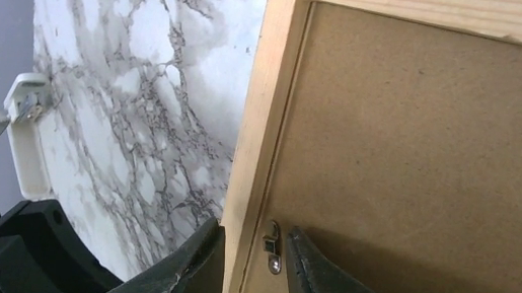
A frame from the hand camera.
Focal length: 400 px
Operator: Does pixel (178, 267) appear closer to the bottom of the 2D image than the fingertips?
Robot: yes
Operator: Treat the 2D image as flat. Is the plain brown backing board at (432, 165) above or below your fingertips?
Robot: above
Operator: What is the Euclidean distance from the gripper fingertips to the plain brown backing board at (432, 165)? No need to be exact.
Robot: 3 in
